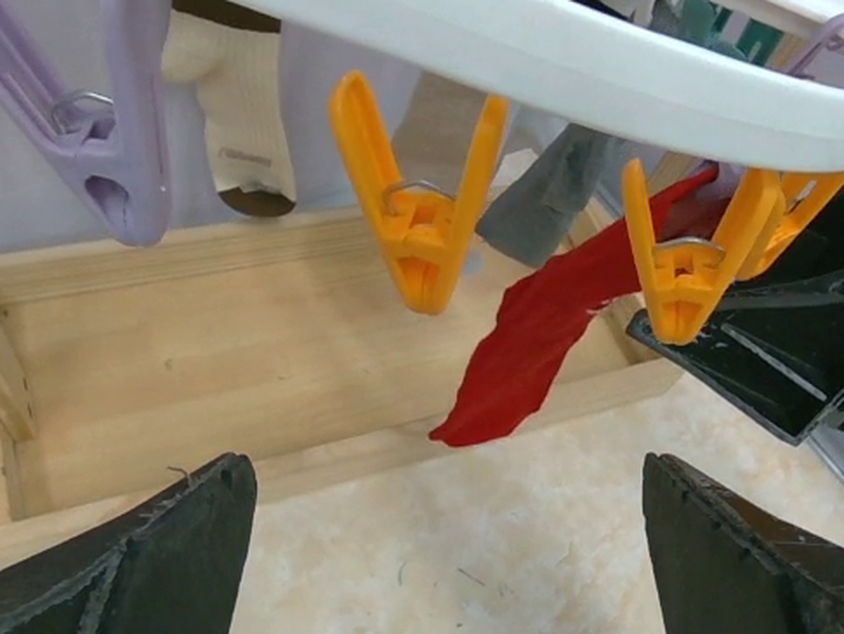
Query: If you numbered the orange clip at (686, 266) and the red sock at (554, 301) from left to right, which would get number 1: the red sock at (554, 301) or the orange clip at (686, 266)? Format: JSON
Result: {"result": "the red sock"}
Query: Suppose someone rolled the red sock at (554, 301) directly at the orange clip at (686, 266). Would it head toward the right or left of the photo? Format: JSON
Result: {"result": "right"}
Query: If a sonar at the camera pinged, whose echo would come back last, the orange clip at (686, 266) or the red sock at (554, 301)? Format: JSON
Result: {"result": "the red sock"}
